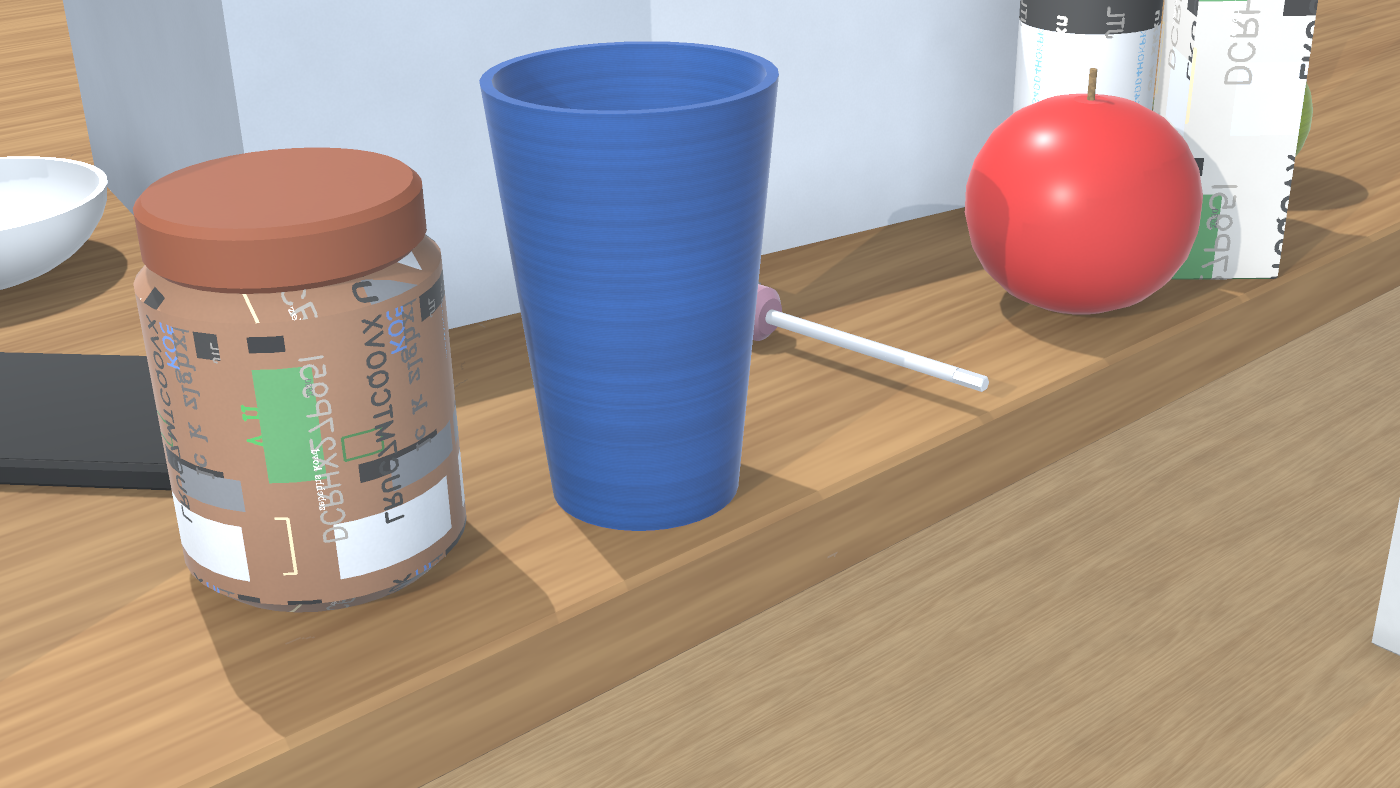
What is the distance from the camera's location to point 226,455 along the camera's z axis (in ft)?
1.166

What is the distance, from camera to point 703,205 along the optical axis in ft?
1.209

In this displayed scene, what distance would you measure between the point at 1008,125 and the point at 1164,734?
50.10 inches

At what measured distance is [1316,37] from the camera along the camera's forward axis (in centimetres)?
91.0

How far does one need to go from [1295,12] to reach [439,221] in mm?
295

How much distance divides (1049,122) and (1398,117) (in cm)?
33.5

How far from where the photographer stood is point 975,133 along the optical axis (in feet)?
2.079

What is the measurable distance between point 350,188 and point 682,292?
81mm

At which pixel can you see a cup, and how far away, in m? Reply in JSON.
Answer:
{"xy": [636, 264], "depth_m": 0.371}

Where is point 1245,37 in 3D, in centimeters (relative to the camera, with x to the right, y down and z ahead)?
(18.4, -12.0, 52.8)

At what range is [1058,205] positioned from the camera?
49.7 centimetres

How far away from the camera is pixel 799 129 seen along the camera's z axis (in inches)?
23.08

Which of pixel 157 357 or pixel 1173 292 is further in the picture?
pixel 1173 292

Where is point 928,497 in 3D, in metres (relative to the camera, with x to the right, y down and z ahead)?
(0.067, 0.030, 0.460)

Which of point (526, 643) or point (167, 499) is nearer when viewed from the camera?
point (526, 643)

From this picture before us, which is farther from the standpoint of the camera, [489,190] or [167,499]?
[489,190]

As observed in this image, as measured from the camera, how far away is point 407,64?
1.627ft

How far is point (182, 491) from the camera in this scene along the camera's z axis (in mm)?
371
